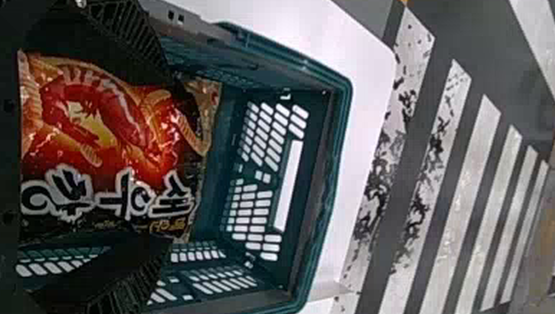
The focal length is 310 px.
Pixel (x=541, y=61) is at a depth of 380.3 centimetres.
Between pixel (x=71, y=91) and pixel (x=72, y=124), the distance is 2.2 centimetres.
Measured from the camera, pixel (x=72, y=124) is 21.4 centimetres away.
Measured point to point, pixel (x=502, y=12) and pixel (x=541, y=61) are 166.1 centimetres apart.
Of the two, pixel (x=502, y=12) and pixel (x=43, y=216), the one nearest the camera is pixel (x=43, y=216).
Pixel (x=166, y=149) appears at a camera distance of 26.0 centimetres.
